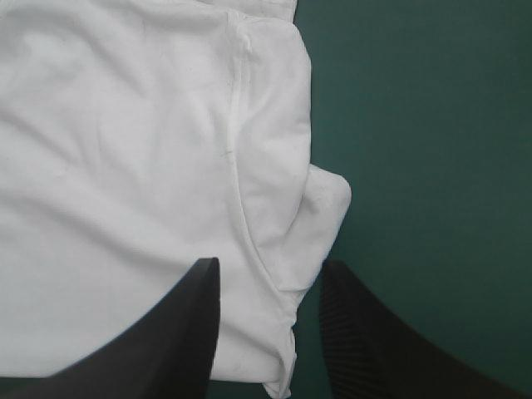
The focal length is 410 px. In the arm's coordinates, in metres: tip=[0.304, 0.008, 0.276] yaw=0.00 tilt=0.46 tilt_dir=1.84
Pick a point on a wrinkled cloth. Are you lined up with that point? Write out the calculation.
Wrinkled cloth: at (155, 115)
Where the gripper would land: (298, 242)
Error right in the image ~ -0.117 m
Error up in the image ~ 0.097 m
Image right, in the arm's axes = (cos(yaw), sin(yaw)) = (cos(0.00), sin(0.00)) = (1.000, 0.000)
Image up, in the arm's axes = (-sin(yaw), cos(yaw)) = (0.000, 1.000)
Move = error right * image right + error up * image up = -0.117 * (1.000, 0.000) + 0.097 * (0.000, 1.000) = (-0.117, 0.097) m
Target = tip + move = (0.304, 0.008) + (-0.117, 0.097) = (0.187, 0.105) m
Length of the move = sqrt((-0.117)**2 + 0.097**2) = 0.152 m
Lined up (within 0.02 m)? 0.152 >= 0.02, so no
